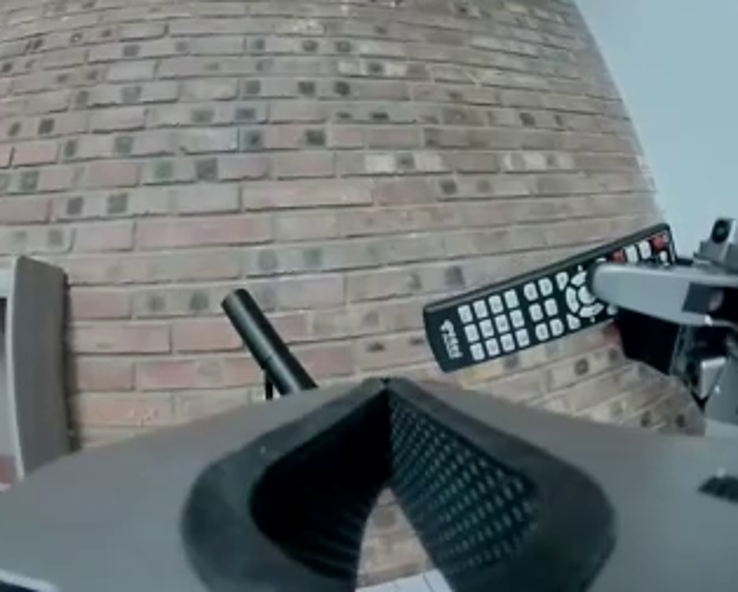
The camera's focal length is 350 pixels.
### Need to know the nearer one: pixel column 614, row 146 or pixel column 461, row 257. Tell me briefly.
Pixel column 461, row 257 is closest.

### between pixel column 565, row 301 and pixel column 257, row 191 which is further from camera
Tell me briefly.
Pixel column 257, row 191 is further away.

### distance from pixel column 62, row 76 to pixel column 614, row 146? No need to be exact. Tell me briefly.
That's roughly 53 in.

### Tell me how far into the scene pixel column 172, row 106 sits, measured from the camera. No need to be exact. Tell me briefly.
It's 22 in away.

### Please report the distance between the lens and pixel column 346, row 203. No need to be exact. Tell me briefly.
Maybe 24 in.

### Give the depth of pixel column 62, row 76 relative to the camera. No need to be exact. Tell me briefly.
About 20 in.

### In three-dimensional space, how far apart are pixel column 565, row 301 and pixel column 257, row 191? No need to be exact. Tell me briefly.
~20 in

